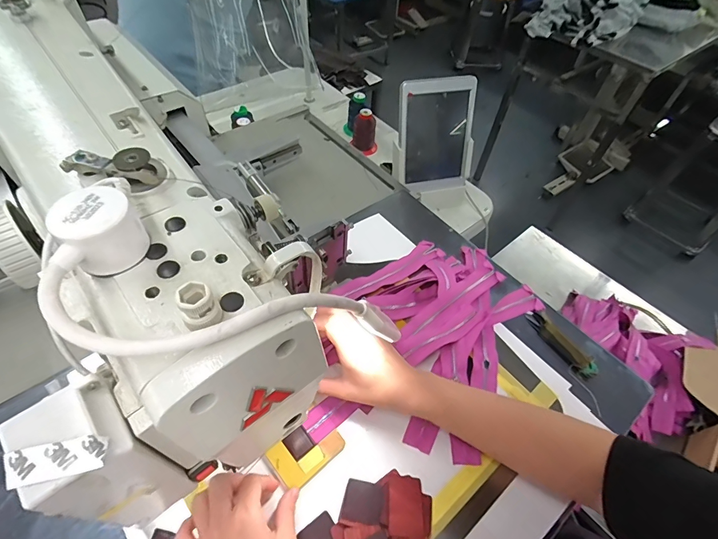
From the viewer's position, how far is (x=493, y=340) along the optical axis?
1.654 ft

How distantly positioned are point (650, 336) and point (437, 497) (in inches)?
28.75

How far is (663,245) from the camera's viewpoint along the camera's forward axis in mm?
1921

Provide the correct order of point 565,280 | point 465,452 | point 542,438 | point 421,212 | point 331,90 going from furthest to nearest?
point 331,90 > point 565,280 > point 421,212 > point 465,452 > point 542,438

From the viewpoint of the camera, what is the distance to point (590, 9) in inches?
47.68

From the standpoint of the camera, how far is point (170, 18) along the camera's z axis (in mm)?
1003

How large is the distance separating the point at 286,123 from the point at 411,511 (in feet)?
2.222

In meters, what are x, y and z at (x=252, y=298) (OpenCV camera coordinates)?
(-0.059, 0.016, 0.215)

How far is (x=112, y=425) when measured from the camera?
0.189 metres

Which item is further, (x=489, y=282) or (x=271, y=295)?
(x=489, y=282)

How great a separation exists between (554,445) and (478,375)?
0.368 ft

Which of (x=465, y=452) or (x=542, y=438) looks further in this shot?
(x=465, y=452)

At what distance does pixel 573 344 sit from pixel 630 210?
1.782 metres

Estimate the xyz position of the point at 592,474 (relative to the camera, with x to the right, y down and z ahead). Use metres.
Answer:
(0.218, 0.191, 0.361)

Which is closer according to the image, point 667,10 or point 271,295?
point 271,295

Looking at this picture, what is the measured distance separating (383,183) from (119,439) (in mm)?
579

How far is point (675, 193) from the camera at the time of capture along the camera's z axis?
7.252 feet

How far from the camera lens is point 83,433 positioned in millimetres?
180

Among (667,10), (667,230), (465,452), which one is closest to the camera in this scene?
(465,452)

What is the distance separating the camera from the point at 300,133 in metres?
0.748

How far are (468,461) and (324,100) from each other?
36.71 inches

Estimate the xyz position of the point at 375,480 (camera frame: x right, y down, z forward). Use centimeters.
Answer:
(1.7, 21.6, 39.6)

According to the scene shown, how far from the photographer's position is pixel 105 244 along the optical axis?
0.209 metres
